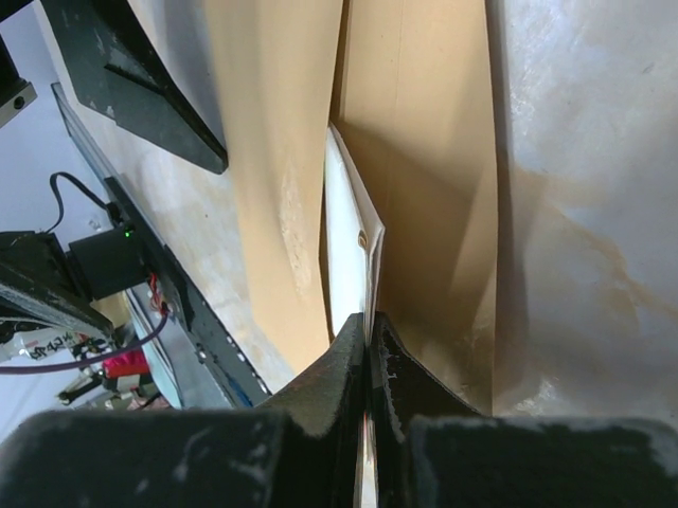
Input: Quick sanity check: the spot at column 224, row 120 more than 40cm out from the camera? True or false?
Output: false
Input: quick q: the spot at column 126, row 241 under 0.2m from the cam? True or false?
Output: false
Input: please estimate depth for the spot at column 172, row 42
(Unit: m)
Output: Approximately 0.226m.
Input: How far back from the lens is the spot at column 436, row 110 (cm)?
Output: Around 10.3cm.
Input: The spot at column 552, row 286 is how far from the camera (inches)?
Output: It's roughly 3.7in from the lens.
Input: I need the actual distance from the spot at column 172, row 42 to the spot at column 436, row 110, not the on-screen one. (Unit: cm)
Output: ~17.3cm
